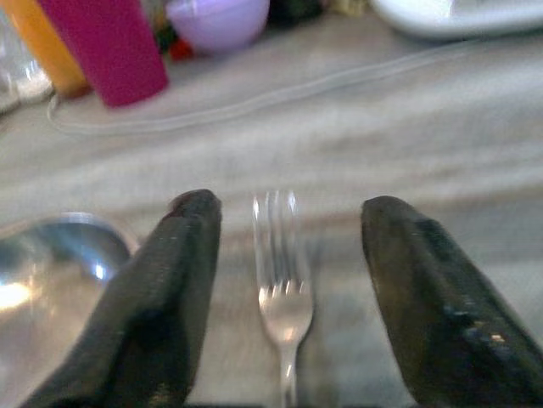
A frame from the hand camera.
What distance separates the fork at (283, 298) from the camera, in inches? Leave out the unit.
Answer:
5.9
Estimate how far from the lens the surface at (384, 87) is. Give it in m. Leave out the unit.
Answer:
0.289
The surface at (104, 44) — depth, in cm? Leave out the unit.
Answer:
34.6
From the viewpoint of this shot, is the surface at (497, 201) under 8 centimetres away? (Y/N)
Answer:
N.
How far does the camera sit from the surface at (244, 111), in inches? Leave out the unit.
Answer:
12.3
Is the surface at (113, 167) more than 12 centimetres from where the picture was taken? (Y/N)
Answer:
Y.
